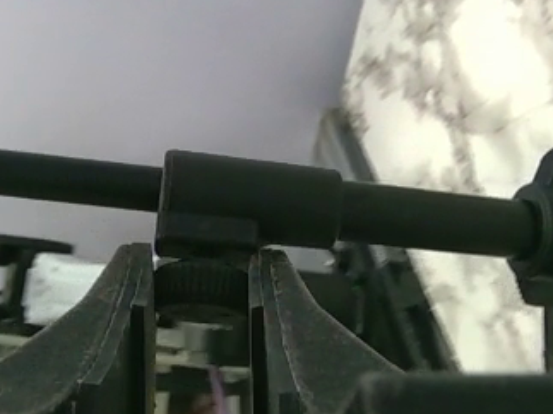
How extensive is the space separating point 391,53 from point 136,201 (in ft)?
1.337

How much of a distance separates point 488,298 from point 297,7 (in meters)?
0.423

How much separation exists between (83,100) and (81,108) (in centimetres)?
1.1

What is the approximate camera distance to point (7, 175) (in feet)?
0.472

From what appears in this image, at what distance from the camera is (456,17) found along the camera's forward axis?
40.4 centimetres

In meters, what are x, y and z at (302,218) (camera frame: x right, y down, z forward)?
(0.005, 0.002, 0.145)

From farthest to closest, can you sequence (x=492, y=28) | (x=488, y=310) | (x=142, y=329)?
(x=492, y=28)
(x=488, y=310)
(x=142, y=329)

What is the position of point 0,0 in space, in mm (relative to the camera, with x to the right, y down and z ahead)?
(-274, -205, 643)

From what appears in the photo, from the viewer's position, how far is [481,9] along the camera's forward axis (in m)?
0.370

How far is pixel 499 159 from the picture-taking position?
0.332 m

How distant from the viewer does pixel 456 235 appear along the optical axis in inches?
6.01

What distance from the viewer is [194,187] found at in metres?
0.143

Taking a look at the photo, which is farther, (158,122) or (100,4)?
(158,122)

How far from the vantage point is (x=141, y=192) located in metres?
0.147

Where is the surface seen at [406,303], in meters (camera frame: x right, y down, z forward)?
(0.079, 0.059, 0.419)

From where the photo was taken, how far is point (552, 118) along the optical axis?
289mm

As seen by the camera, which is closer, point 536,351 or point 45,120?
point 536,351

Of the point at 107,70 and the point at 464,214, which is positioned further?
the point at 107,70

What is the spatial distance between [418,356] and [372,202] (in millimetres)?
269

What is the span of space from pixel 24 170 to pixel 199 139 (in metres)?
0.593

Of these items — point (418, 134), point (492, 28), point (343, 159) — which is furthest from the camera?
point (343, 159)

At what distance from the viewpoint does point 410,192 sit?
15.4 centimetres

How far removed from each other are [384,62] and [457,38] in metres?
0.143
